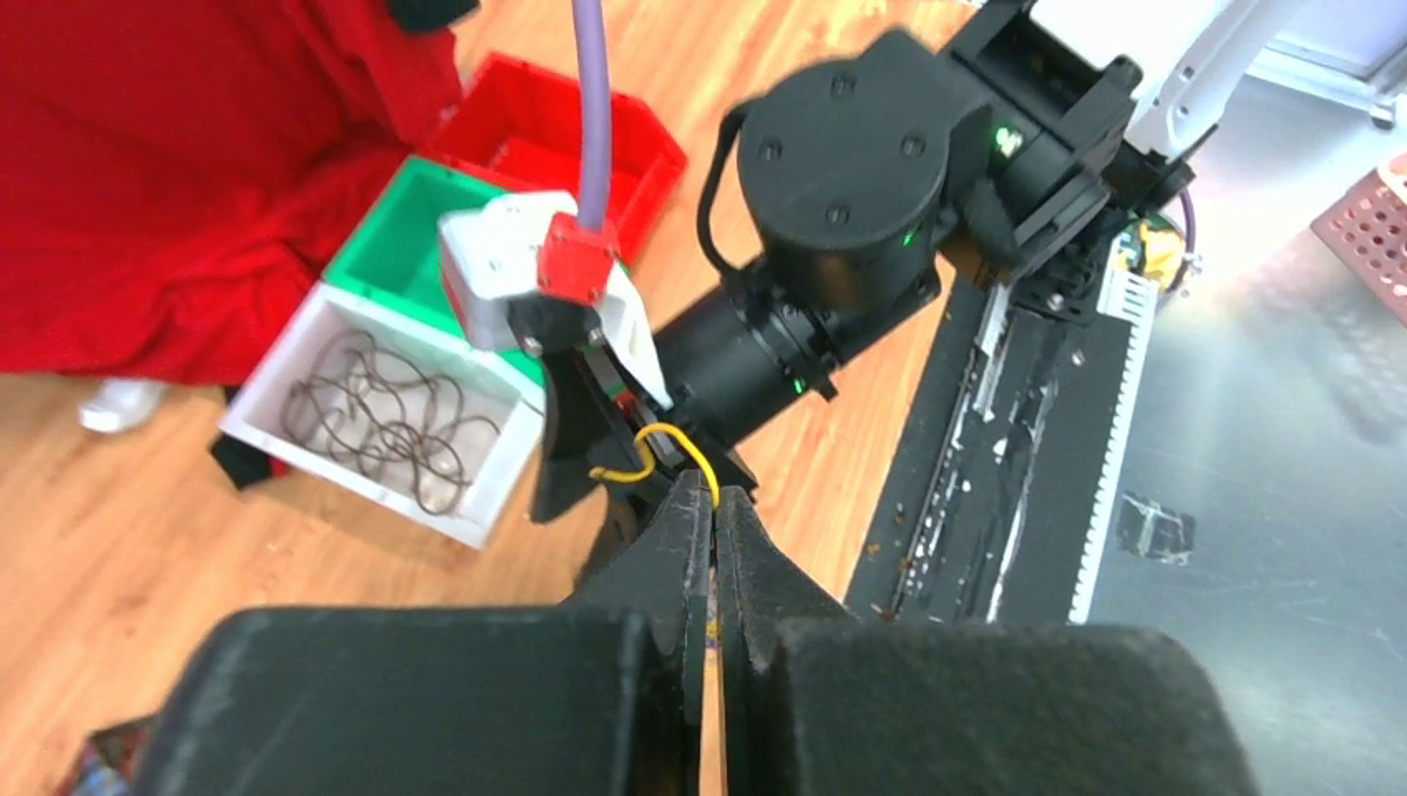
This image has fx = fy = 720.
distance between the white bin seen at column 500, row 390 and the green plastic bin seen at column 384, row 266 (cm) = 13.6
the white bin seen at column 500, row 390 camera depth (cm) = 53.2
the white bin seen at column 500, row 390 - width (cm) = 12.0
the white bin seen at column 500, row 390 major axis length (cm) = 18.8
